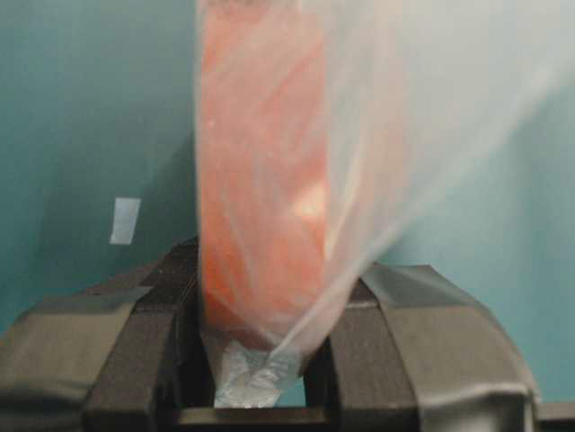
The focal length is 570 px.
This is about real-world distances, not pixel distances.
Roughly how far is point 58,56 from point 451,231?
0.118 m

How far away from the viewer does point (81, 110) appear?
0.153 metres

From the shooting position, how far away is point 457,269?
16.2 centimetres

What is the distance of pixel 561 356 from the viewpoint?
15.9 cm

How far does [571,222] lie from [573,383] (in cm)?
4.5

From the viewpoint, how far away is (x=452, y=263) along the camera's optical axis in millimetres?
162

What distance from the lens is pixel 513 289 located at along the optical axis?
160mm

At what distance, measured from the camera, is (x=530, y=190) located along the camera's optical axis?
0.160m

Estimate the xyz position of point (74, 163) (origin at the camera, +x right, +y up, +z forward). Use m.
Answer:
(-0.054, 0.013, 0.152)

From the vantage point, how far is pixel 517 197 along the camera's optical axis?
0.161m

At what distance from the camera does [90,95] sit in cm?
15.3

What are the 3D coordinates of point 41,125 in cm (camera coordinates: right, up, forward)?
(-6.3, 2.3, 15.2)

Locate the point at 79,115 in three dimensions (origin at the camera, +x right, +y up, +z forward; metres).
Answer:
(-0.053, 0.026, 0.153)

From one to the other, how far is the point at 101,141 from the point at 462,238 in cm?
10.3

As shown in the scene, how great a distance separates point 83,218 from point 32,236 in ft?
0.045

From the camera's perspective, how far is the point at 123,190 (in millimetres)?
153
